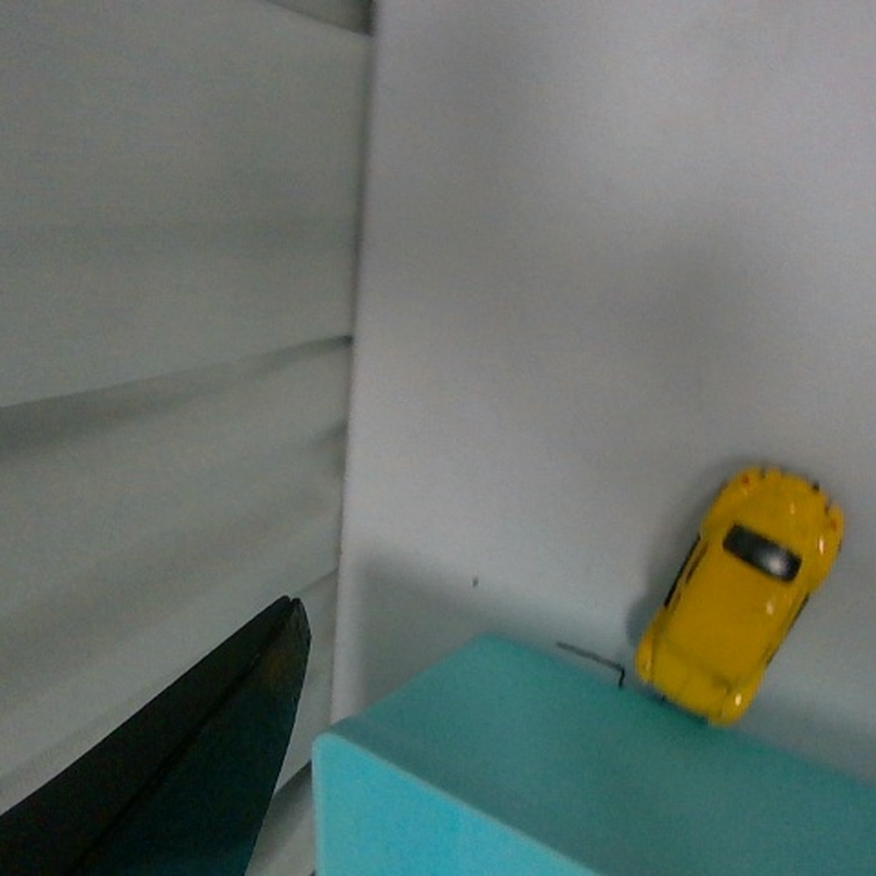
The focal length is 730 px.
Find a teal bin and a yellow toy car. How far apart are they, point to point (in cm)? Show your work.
Teal bin: at (506, 765), depth ≈ 26.2 cm
Yellow toy car: at (765, 552), depth ≈ 24.6 cm
Gap in the image plane ≈ 11.9 cm
Depth gap = 26.2 − 24.6 = 1.6 cm
Straight-line distance = √(gap in the image plane² + depth gap²) = √(11.9² + 1.6²) = 12.0 cm
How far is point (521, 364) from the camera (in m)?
0.311
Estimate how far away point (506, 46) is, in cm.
28.0
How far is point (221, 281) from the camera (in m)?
0.266
